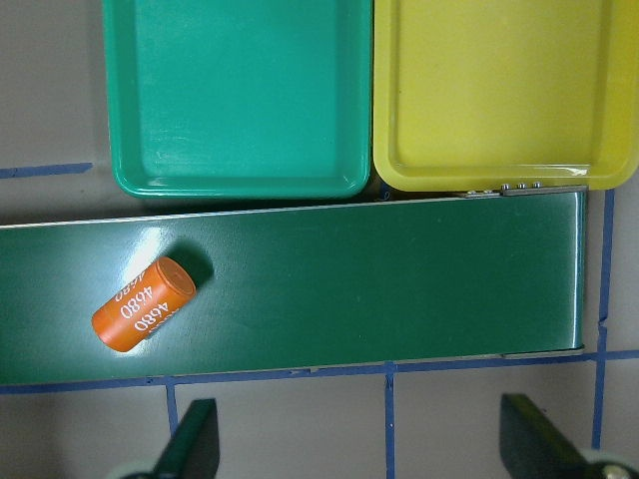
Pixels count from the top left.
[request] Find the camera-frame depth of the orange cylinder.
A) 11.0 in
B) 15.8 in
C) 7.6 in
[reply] B
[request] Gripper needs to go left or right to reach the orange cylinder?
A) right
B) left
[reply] B
